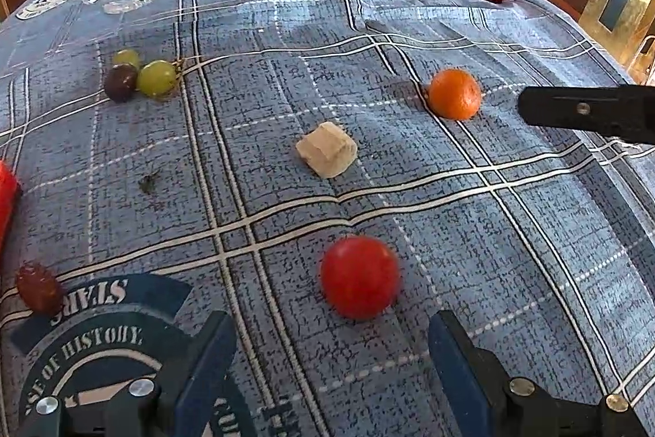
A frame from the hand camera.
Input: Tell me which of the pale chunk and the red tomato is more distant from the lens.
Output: pale chunk
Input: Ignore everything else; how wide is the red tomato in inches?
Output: 1.3
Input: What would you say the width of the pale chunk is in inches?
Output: 1.0
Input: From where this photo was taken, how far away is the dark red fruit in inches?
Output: 4.8
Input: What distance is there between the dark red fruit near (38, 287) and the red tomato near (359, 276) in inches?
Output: 5.8
